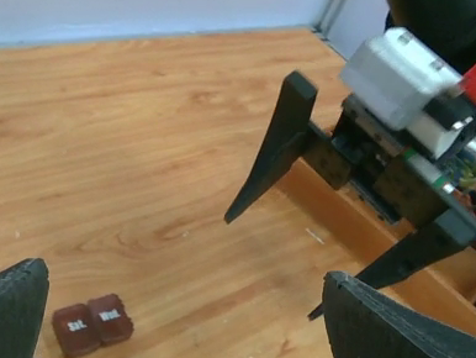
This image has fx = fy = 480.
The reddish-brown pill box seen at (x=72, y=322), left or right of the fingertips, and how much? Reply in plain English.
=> My estimate is 3.5 in to the left.
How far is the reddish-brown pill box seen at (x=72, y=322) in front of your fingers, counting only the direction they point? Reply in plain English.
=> 3.7 in more.
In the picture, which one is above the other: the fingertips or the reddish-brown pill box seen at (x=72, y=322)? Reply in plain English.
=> The fingertips appear above the reddish-brown pill box seen at (x=72, y=322) in the picture.
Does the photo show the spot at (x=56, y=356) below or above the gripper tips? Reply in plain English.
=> In the photo, the spot at (x=56, y=356) is below the gripper tips.
